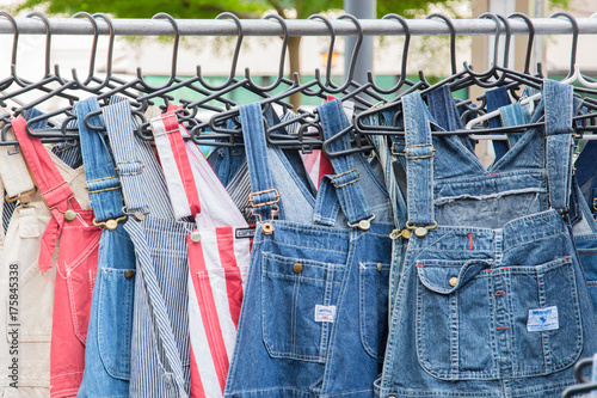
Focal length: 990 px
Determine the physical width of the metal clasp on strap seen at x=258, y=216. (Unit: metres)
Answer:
0.04 m
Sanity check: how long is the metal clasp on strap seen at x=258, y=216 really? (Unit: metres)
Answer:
0.06 m
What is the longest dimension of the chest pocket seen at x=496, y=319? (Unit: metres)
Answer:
0.22 m
